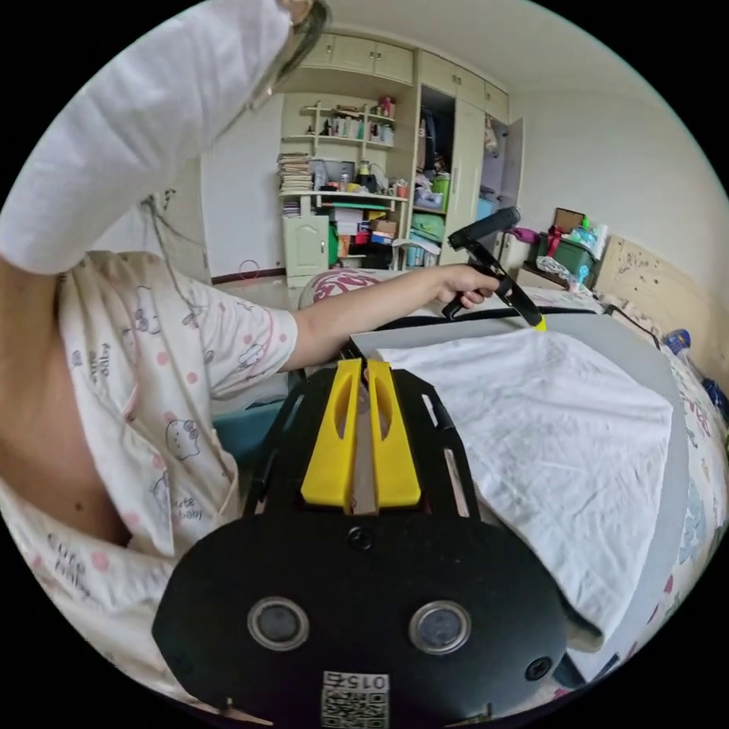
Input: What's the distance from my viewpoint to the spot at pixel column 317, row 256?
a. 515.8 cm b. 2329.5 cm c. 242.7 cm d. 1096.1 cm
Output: c
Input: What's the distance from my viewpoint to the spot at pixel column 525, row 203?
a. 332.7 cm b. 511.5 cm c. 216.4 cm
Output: c
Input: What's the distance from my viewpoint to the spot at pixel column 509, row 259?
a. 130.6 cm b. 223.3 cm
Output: b
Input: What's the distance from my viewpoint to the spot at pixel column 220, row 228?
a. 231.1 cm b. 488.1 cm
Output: a
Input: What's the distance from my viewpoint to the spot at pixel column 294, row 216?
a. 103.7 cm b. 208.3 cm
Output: b
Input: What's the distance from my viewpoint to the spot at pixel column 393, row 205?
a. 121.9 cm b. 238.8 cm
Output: b
